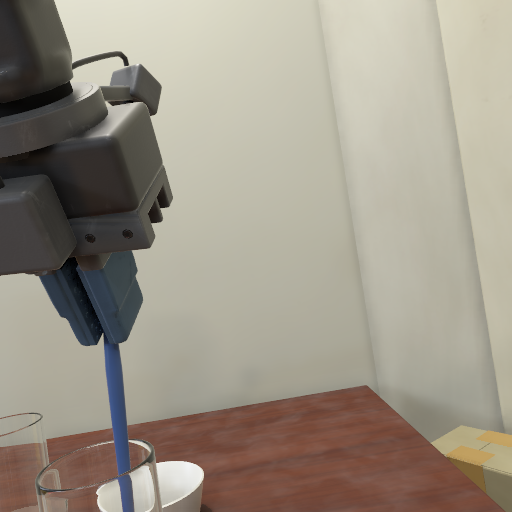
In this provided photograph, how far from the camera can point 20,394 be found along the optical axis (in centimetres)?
84.6

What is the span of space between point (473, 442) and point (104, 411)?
2.007 ft

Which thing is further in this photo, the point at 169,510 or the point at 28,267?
the point at 169,510

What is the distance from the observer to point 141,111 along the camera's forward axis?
0.720ft

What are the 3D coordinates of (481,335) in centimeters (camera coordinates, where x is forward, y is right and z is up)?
(72.9, 35.1, -12.4)

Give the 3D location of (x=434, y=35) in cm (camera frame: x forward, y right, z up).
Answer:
(73.3, 27.9, 34.5)

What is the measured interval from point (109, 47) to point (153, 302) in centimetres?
47.8

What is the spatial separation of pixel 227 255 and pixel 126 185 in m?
0.673

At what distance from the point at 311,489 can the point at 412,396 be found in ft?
1.303

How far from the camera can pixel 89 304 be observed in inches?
10.08

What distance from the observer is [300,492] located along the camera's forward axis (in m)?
0.493

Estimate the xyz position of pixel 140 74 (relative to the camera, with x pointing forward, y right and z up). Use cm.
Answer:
(28.4, -7.0, 11.0)

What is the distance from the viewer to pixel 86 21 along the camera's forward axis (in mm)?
864

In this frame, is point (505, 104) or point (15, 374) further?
point (15, 374)

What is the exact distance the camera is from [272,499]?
0.487 metres

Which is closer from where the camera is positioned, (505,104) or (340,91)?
(505,104)

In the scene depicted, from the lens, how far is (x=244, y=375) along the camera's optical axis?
2.842 feet

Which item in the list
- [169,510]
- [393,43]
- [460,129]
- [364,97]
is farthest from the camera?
[364,97]

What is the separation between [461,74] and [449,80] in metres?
0.018

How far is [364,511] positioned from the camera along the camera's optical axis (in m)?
0.440

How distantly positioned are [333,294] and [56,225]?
723 mm

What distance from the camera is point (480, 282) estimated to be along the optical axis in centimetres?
72.2

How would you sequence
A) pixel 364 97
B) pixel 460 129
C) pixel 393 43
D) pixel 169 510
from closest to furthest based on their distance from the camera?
pixel 169 510 → pixel 460 129 → pixel 393 43 → pixel 364 97
